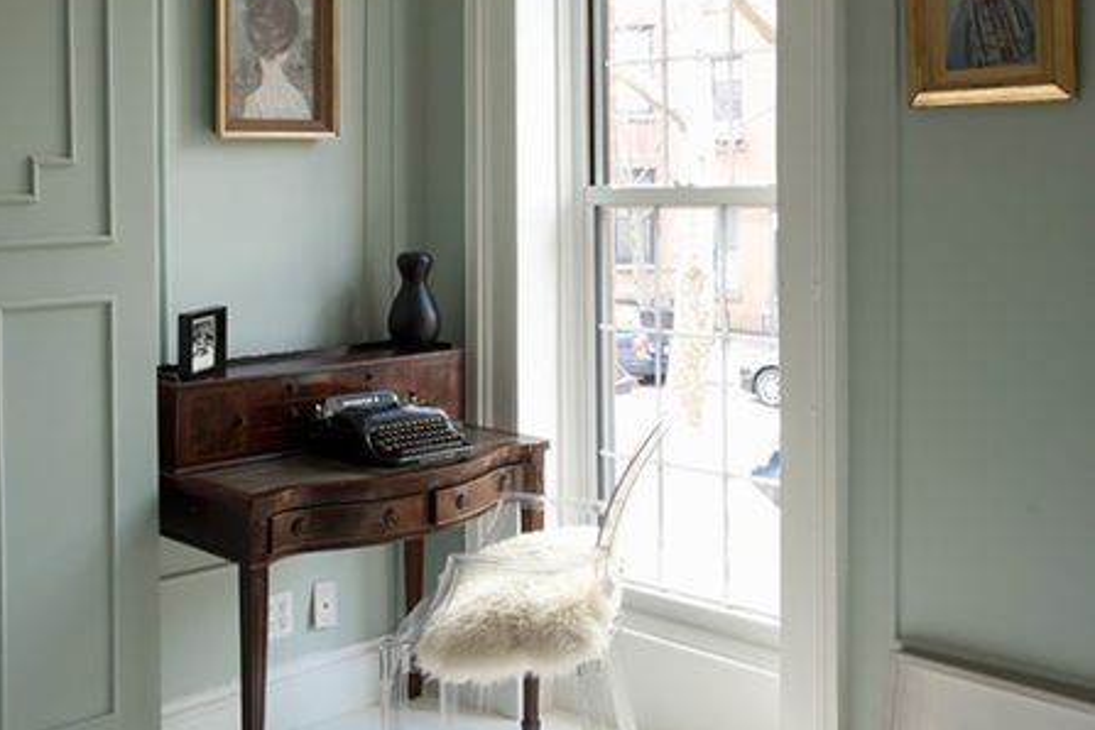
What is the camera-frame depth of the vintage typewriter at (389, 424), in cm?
311.2
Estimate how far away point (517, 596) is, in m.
2.668
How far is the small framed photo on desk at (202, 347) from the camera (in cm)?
311.7
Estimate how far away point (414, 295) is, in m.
3.504
